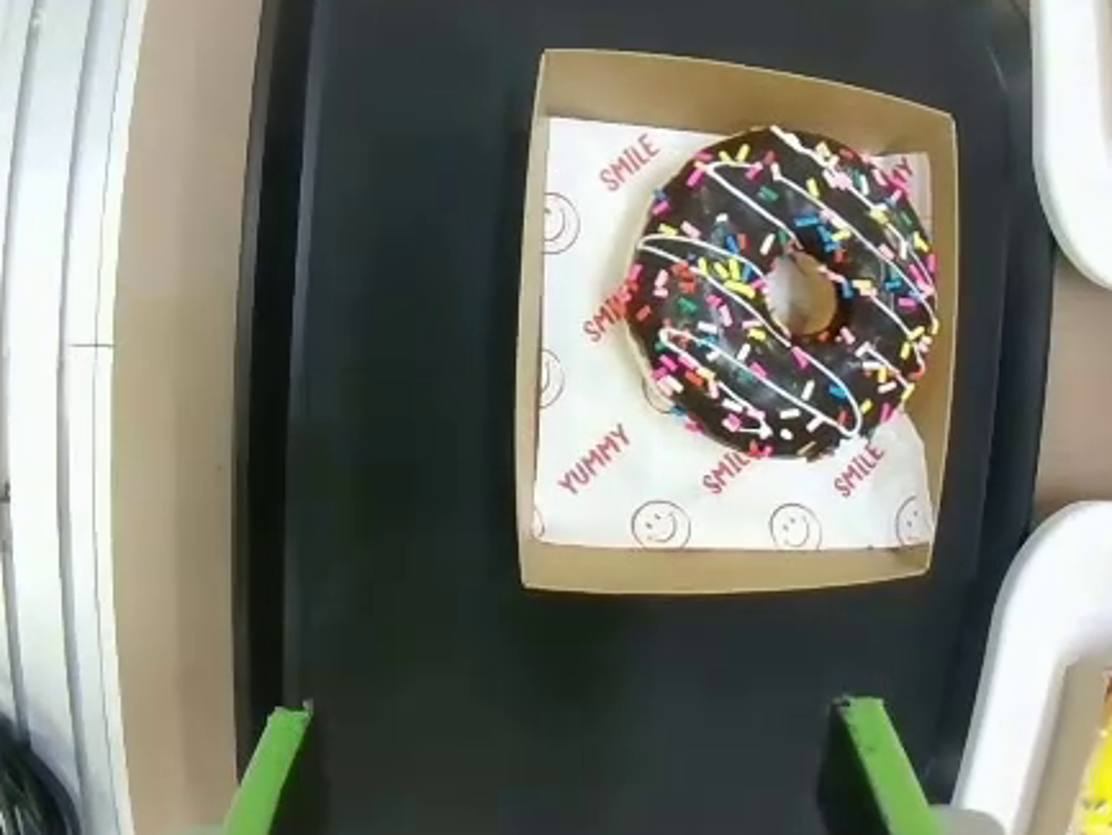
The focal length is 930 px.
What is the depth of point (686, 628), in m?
0.295
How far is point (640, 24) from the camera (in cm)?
26.8
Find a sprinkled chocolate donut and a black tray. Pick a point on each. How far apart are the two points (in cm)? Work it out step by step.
Sprinkled chocolate donut: pixel (764, 193), depth ≈ 24.0 cm
Black tray: pixel (548, 754), depth ≈ 29.2 cm
Gap across the image ≈ 17.9 cm
Depth gap = 29.2 - 24.0 = 5.2 cm
Straight-line distance = √(gap across the image² + depth gap²) = √(17.9² + 5.2²) = 18.6 cm
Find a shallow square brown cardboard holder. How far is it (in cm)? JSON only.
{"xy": [617, 86], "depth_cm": 24.8}
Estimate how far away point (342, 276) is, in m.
0.261
